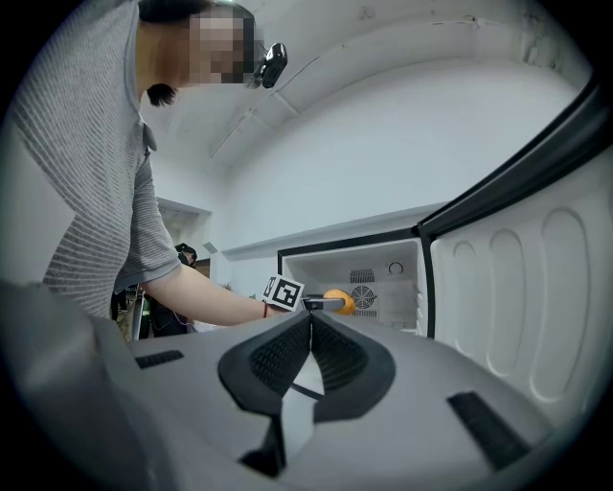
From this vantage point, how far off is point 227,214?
About 212 cm from the camera.
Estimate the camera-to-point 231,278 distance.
The depth is 200 cm.
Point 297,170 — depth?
Close to 138 cm.
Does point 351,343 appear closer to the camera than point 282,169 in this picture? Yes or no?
yes
